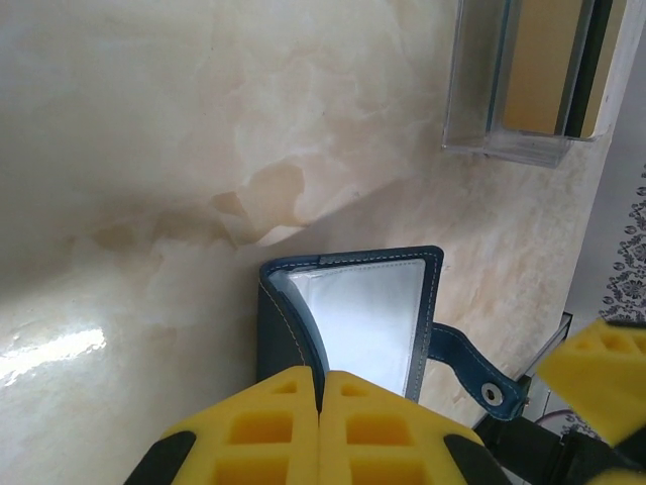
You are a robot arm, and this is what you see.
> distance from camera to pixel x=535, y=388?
59.1cm.
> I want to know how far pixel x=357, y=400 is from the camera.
7.5cm.
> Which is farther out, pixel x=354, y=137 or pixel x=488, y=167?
Pixel x=488, y=167.
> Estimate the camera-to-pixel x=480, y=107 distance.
24.2cm.
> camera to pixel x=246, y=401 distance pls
7.4cm.
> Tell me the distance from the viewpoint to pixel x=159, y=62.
10.6cm.
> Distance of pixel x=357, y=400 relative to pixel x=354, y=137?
12.0cm.
